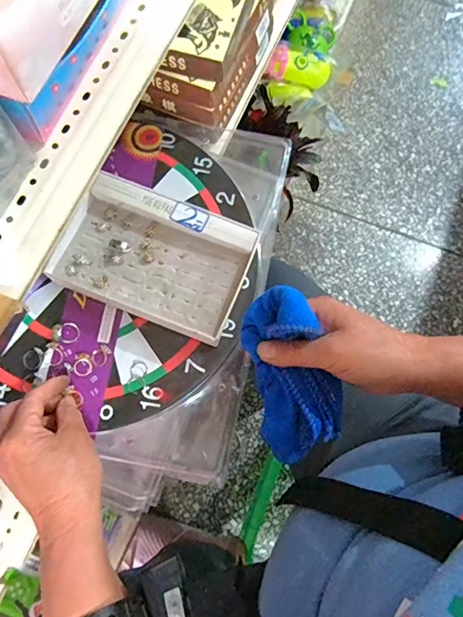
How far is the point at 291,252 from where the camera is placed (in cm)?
111.7

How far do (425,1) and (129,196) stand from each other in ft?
4.542

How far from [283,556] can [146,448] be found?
0.156m

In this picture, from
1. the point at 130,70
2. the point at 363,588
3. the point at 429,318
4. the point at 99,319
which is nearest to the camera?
the point at 363,588

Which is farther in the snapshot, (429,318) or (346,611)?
(429,318)

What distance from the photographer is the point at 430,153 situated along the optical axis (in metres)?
1.186

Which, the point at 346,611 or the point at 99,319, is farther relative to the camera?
the point at 99,319

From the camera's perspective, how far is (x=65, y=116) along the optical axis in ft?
0.997

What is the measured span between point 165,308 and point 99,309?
7.6cm

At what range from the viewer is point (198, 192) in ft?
1.625

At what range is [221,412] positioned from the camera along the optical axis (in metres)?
0.444

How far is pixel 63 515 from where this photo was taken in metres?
0.330

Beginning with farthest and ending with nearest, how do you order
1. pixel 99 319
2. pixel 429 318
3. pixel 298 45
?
pixel 429 318 > pixel 298 45 > pixel 99 319

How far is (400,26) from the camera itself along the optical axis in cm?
129.5

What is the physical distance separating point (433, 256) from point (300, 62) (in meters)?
0.568

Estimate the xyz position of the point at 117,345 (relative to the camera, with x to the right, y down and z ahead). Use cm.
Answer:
(-11.5, 3.7, 44.9)

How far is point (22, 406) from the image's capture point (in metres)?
0.376

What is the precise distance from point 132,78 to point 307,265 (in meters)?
0.826

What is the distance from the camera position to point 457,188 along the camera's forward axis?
115.7 cm

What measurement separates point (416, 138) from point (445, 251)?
33.9cm

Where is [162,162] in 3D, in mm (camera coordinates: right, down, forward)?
(-79, -167, 502)

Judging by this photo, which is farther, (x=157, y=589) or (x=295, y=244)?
(x=295, y=244)

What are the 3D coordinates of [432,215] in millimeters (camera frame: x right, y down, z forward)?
(528, -245, 1137)
